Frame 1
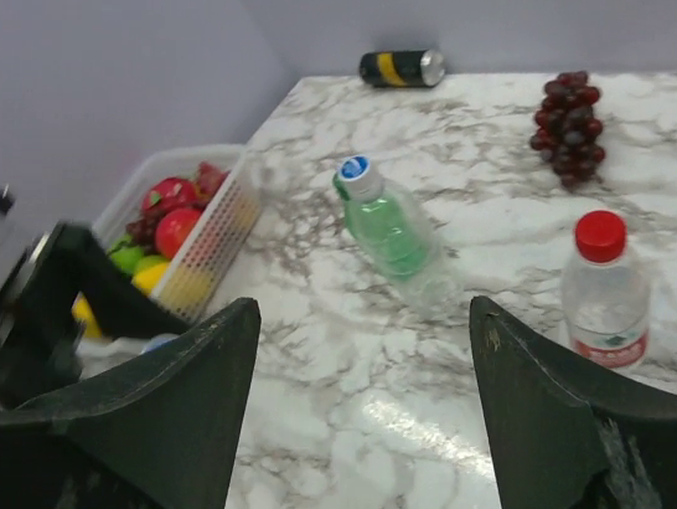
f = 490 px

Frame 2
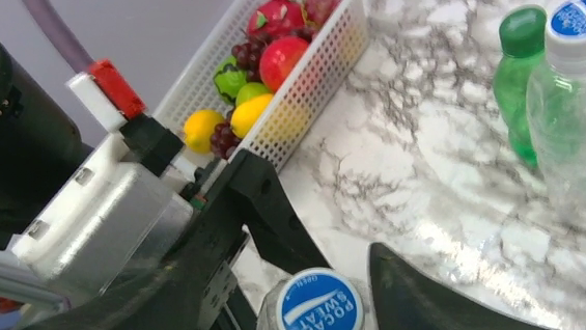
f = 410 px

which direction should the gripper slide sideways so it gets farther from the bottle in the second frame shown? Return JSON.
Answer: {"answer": "left"}
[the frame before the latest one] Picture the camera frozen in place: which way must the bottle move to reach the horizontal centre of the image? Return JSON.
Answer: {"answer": "left"}
